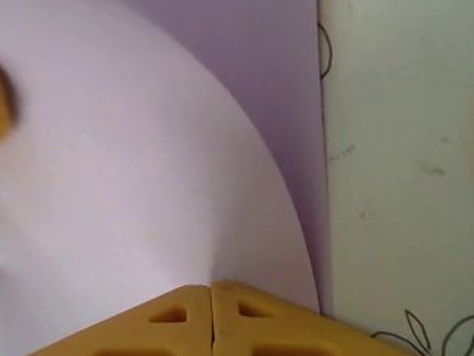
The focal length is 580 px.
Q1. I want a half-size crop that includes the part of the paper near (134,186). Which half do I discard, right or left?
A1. right

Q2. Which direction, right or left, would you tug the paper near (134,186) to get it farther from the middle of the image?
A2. left

